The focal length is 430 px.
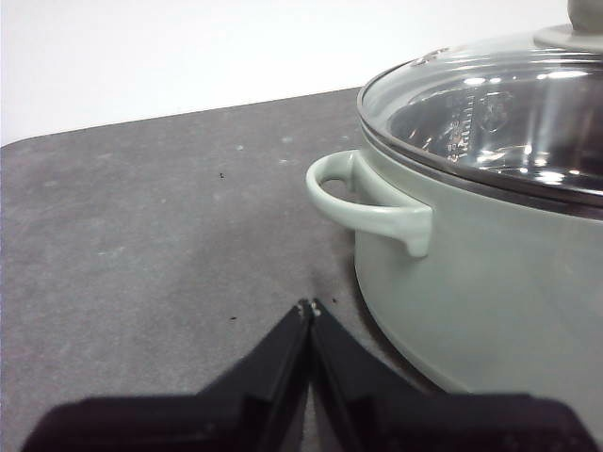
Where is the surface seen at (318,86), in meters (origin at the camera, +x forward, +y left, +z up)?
(0.765, -0.018, 0.251)

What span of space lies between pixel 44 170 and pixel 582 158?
24.40 inches

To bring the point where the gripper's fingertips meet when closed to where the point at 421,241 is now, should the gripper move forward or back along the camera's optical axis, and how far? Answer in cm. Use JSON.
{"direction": "forward", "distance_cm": 5.3}

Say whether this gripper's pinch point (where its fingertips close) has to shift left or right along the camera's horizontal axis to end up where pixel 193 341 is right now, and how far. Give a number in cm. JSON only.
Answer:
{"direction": "left", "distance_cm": 7.9}

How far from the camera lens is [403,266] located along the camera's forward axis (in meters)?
0.208

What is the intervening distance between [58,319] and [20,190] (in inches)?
11.44

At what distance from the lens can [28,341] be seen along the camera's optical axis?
0.310 meters

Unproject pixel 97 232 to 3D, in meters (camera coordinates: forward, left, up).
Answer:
(0.430, 0.211, -0.006)

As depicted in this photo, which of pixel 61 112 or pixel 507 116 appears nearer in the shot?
pixel 507 116

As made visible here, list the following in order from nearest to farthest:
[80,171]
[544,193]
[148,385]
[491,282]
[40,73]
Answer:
[544,193] < [491,282] < [148,385] < [80,171] < [40,73]

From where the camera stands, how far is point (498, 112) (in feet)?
1.025

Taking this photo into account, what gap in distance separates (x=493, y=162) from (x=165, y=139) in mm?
482

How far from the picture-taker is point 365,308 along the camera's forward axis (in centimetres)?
30.6

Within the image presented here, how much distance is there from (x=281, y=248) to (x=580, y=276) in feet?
0.839

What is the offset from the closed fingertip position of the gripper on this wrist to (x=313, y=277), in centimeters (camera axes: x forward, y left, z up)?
(20.7, -0.4, -1.4)

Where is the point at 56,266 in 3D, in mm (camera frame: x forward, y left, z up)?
(388, 227, -36)

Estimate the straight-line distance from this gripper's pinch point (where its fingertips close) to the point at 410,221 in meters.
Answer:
0.071

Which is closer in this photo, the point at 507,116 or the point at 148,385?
the point at 148,385

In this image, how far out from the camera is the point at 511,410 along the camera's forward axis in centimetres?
5.5

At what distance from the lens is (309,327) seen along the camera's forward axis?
111 mm

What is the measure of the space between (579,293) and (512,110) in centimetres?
19.8

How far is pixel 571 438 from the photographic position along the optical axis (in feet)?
0.172

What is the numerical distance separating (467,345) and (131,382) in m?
0.205

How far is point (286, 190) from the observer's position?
46.6 centimetres

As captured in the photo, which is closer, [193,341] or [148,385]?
[148,385]

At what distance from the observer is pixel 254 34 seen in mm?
699

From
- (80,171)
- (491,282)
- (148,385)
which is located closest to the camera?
(491,282)
